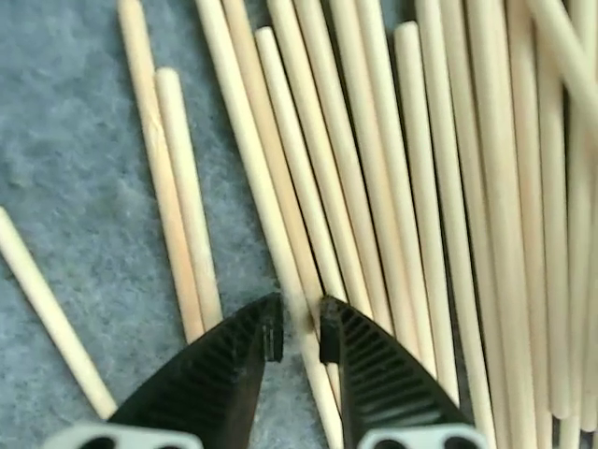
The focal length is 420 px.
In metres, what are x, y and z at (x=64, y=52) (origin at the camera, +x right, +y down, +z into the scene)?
(-0.060, -0.042, 0.102)

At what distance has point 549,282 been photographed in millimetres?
119

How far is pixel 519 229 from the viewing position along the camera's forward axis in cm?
11.4

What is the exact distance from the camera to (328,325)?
10.7 cm

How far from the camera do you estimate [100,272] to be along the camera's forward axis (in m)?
0.120

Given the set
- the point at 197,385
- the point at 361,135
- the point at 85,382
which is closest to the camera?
the point at 197,385

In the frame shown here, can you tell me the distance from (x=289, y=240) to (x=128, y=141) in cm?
4.9

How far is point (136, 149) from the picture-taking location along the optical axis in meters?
0.110

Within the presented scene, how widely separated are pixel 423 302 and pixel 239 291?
53 mm

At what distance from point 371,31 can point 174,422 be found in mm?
93

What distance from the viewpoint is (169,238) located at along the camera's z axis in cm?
11.5

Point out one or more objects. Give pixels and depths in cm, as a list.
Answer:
- chopstick (245, 140): 10.8 cm

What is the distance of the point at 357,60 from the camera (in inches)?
3.94

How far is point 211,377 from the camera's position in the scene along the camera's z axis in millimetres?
90

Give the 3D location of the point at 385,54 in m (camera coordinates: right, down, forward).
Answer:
(0.018, -0.040, 0.100)

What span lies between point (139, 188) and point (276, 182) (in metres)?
0.036

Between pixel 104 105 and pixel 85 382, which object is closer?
pixel 104 105

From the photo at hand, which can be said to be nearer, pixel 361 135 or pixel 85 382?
pixel 361 135
